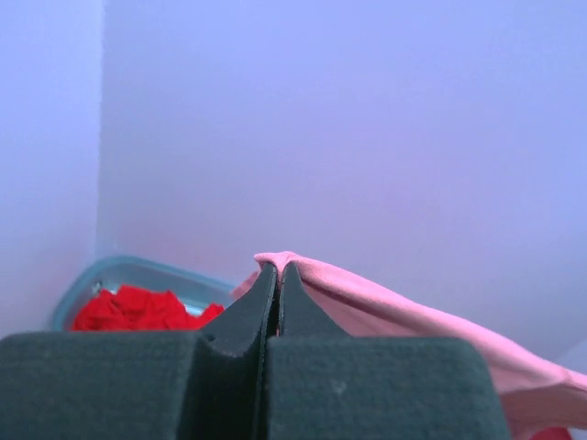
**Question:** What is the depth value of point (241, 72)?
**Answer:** 57.8 cm

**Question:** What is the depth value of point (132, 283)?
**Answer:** 81.6 cm

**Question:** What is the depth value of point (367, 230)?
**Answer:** 74.1 cm

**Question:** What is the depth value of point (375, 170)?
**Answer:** 66.7 cm

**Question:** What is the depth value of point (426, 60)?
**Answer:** 55.9 cm

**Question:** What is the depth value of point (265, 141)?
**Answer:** 64.1 cm

